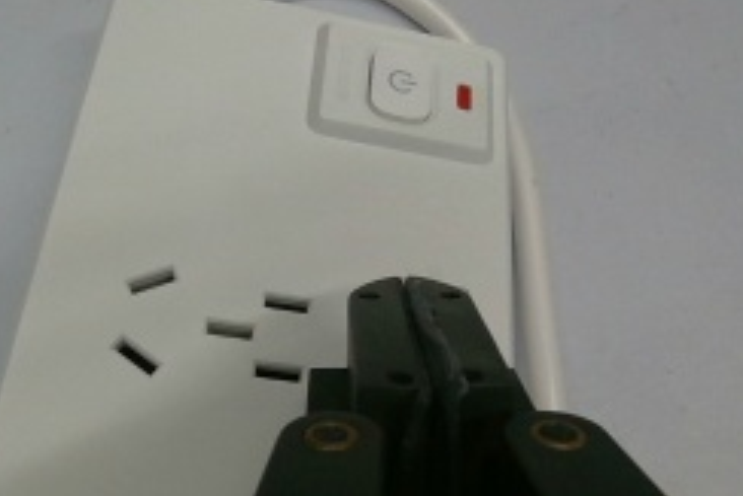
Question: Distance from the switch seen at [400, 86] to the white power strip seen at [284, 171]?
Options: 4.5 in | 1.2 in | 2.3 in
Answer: 1.2 in

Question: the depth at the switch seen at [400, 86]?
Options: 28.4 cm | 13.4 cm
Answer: 13.4 cm

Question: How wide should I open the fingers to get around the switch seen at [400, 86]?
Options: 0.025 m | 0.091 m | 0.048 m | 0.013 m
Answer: 0.013 m

